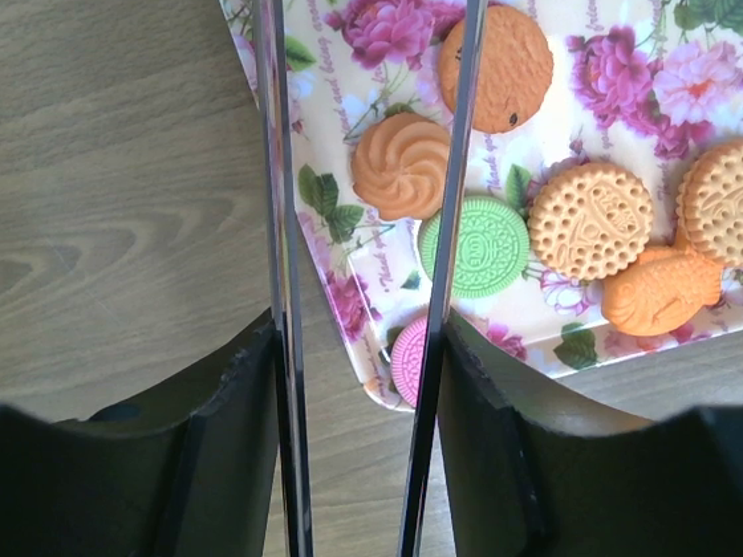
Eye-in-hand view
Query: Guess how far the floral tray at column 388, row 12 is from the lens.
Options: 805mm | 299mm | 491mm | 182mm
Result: 182mm
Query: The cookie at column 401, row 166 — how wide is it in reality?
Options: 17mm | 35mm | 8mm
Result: 35mm
